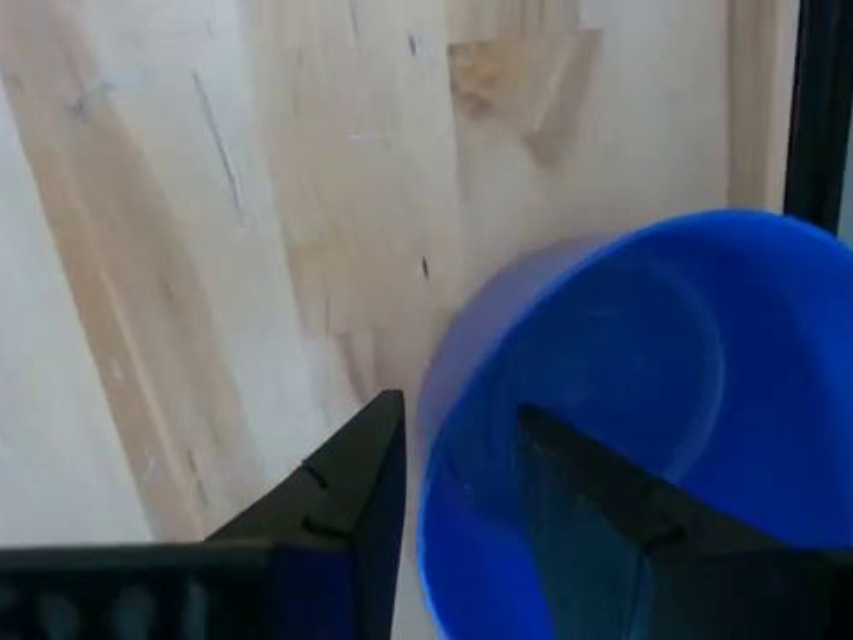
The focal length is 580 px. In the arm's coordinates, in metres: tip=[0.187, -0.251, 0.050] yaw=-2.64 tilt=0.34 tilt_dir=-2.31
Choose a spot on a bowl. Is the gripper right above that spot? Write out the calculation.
Bowl: at (688, 392)
Going straight down, the gripper lands at: (392, 359)
Offset right in the picture ≈ 0.083 m
Offset up in the picture ≈ -0.013 m
Picture right, in the arm's axes = (cos(yaw), sin(yaw)) = (cos(-2.64), sin(-2.64)) = (-0.877, -0.481)
Picture up, in the arm's axes = (-sin(yaw), cos(yaw)) = (0.481, -0.877)
Move = offset right * picture right + offset up * picture up = 0.083 * (-0.877, -0.481) + (-0.013) * (0.481, -0.877) = (-0.079, -0.029) m
Target = tip + move = (0.187, -0.251) + (-0.079, -0.029) = (0.108, -0.280) m
Distance to move = sqrt((-0.079)^2 + (-0.029)^2) = 0.084 m
Lined up (within 0.02 m)? 0.084 >= 0.02, so no
